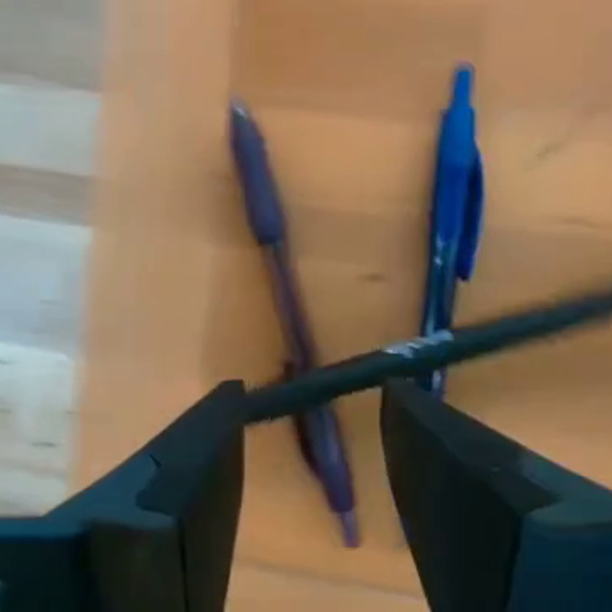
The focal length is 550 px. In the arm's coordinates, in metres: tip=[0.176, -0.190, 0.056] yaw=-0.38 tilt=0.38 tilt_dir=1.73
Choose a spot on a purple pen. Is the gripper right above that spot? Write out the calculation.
Purple pen: pixel (288, 318)
Going straight down, the gripper lands at: (340, 366)
Gap right in the image ≈ -0.018 m
Gap up in the image ≈ 0.013 m
Image right, in the arm's axes = (cos(yaw), sin(yaw)) = (cos(-0.38), sin(-0.38)) = (0.929, -0.371)
Image up, in the arm's axes = (-sin(yaw), cos(yaw)) = (0.371, 0.929)
Move = gap right × image right + gap up × image up = -0.018 × (0.929, -0.371) + 0.013 × (0.371, 0.929) = (-0.012, 0.019) m
New position = tip + move = (0.176, -0.190) + (-0.012, 0.019) = (0.164, -0.171) m
Length of the move = √((-0.012)² + 0.019²) = 0.022 m
Lined up (within 0.02 m)? 0.022 ≥ 0.02, so no
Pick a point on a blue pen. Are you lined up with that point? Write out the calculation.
Blue pen: pixel (449, 192)
Going straight down, the gripper lands at: (340, 366)
Gap right in the image ≈ 0.030 m
Gap up in the image ≈ 0.050 m
Image right, in the arm's axes = (cos(yaw), sin(yaw)) = (cos(-0.38), sin(-0.38)) = (0.929, -0.371)
Image up, in the arm's axes = (-sin(yaw), cos(yaw)) = (0.371, 0.929)
Move = gap right × image right + gap up × image up = 0.030 × (0.929, -0.371) + 0.050 × (0.371, 0.929) = (0.046, 0.035) m
New position = tip + move = (0.176, -0.190) + (0.046, 0.035) = (0.222, -0.155) m
Length of the move = √(0.046² + 0.035²) = 0.058 m
Lined up (within 0.02 m)? 0.058 ≥ 0.02, so no
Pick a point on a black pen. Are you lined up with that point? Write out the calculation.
Black pen: pixel (459, 345)
Going straight down, the gripper lands at: (340, 366)
Gap right in the image ≈ 0.034 m
Gap up in the image ≈ 0.006 m
Image right, in the arm's axes = (cos(yaw), sin(yaw)) = (cos(-0.38), sin(-0.38)) = (0.929, -0.371)
Image up, in the arm's axes = (-sin(yaw), cos(yaw)) = (0.371, 0.929)
Move = gap right × image right + gap up × image up = 0.034 × (0.929, -0.371) + 0.006 × (0.371, 0.929) = (0.034, -0.007) m
New position = tip + move = (0.176, -0.190) + (0.034, -0.007) = (0.210, -0.197) m
Length of the move = √(0.034² + (-0.007)²) = 0.035 m
Lined up (within 0.02 m)? 0.035 ≥ 0.02, so no
